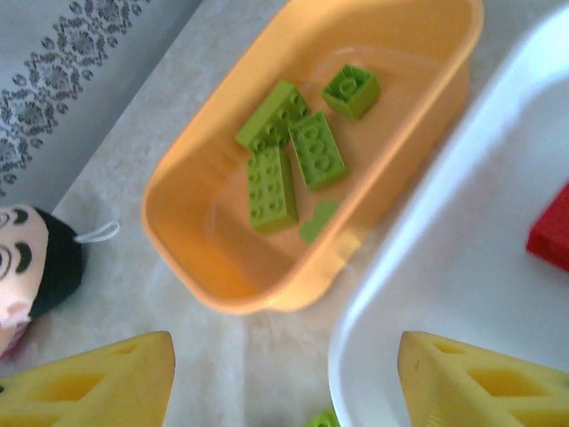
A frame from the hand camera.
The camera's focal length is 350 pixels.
Can you tell how far the white tray at (418, 286) is from the camera, in inches? -> approximately 7.6 inches
Between the red brick at (551, 229) and the orange-yellow tray at (222, 276), how far is it, in inches? -> approximately 7.6 inches
camera to the orange-yellow tray at (222, 276) distance pls
Give it in inches. -> approximately 9.7 inches
What's the distance from my viewpoint to the red brick at (551, 229), in inches? -> approximately 6.2 inches
